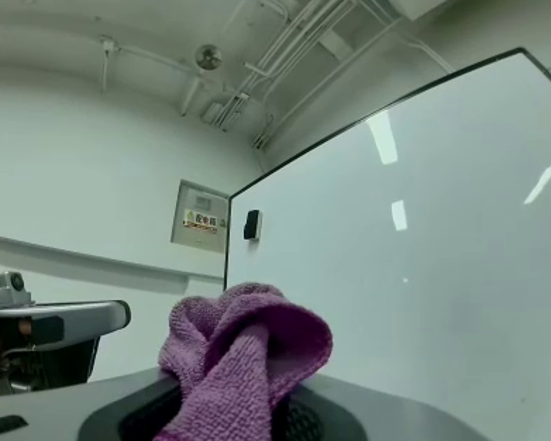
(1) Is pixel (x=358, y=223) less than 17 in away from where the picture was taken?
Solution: no
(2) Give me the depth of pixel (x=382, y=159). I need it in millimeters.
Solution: approximately 567 mm
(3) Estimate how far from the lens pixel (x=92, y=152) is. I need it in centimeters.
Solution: approximately 123.4 cm
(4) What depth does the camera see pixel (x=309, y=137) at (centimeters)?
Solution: approximately 195.2 cm
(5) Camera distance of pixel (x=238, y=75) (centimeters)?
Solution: approximately 191.2 cm
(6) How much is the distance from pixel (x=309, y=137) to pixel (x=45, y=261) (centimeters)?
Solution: approximately 229.3 cm
